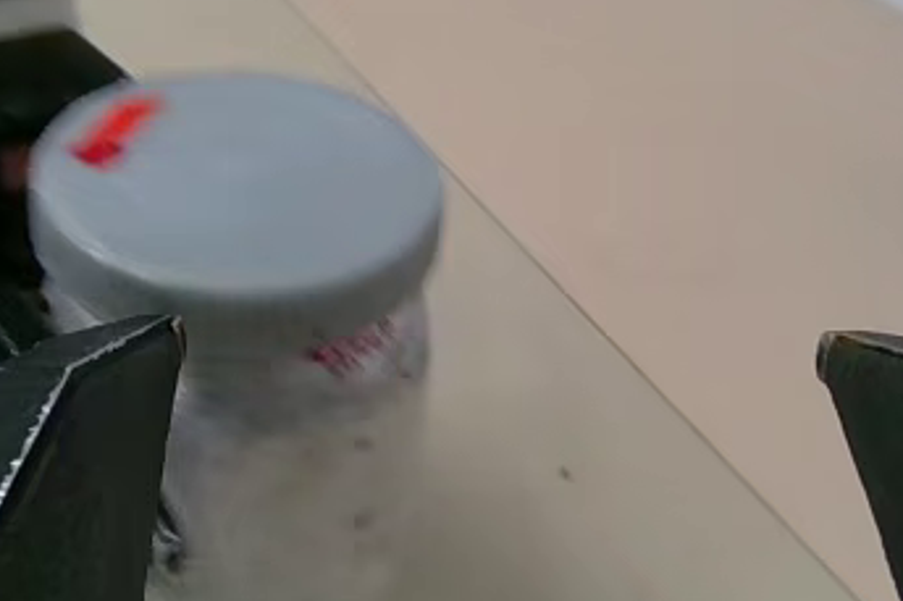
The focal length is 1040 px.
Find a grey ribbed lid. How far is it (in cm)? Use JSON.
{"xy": [255, 206], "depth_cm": 12.4}
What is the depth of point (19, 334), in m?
0.154
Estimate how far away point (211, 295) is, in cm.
11.5
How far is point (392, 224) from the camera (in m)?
0.124
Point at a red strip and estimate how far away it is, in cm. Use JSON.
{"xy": [108, 135], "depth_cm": 13.3}
